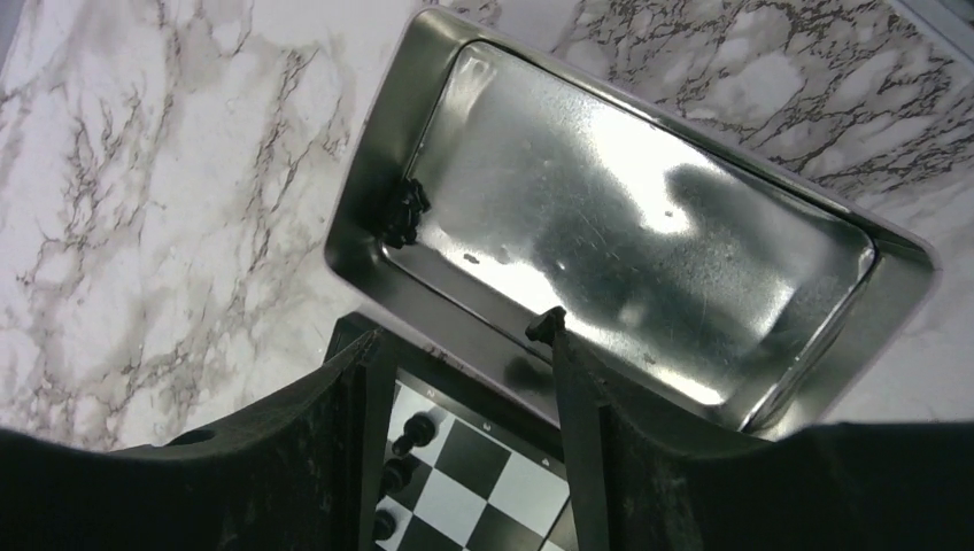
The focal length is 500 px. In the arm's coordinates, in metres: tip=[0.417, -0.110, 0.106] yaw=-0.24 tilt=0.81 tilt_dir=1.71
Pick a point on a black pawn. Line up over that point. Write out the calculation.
Black pawn: at (420, 427)
Where the gripper would land: (549, 295)
Offset right in the image ≈ -0.060 m
Offset up in the image ≈ -0.066 m
Image right, in the arm's axes = (cos(yaw), sin(yaw)) = (cos(-0.24), sin(-0.24)) = (0.971, -0.238)
Image up, in the arm's axes = (-sin(yaw), cos(yaw)) = (0.238, 0.971)
Move = offset right × image right + offset up × image up = -0.060 × (0.971, -0.238) + (-0.066) × (0.238, 0.971) = (-0.074, -0.050) m
Target = tip + move = (0.417, -0.110) + (-0.074, -0.050) = (0.343, -0.160) m
Length of the move = √((-0.074)² + (-0.050)²) = 0.089 m
Lined up before the move (within 0.02 m)? 0.089 ≥ 0.02, so no
